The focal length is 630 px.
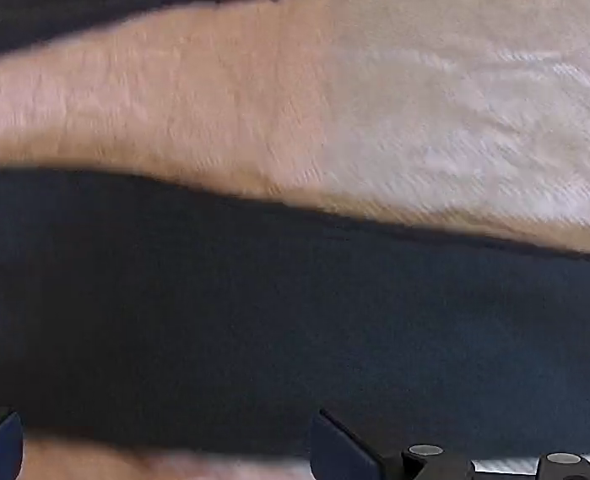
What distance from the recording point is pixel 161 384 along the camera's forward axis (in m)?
0.31

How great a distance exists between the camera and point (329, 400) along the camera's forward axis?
0.988ft

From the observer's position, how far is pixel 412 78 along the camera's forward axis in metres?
0.40

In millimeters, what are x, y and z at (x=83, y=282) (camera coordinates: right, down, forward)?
(-113, 23, 323)

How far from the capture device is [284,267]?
12.91 inches

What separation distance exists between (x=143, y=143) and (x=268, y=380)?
0.17m

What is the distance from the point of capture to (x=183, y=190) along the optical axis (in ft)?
1.14

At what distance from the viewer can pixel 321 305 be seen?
320 millimetres

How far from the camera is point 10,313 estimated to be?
31.5 centimetres

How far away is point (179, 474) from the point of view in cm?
29.3

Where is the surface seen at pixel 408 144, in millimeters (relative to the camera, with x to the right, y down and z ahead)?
(70, -57, 373)

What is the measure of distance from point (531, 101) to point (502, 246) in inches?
4.52

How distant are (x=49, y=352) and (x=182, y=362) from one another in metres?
0.07

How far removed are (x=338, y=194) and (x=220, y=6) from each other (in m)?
0.18

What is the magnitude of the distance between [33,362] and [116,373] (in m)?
0.05

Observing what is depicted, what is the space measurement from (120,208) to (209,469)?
151mm

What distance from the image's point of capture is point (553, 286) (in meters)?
0.32

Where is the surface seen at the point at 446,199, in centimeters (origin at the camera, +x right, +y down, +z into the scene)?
(8.9, -2.4, 35.7)

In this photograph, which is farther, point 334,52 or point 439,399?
point 334,52
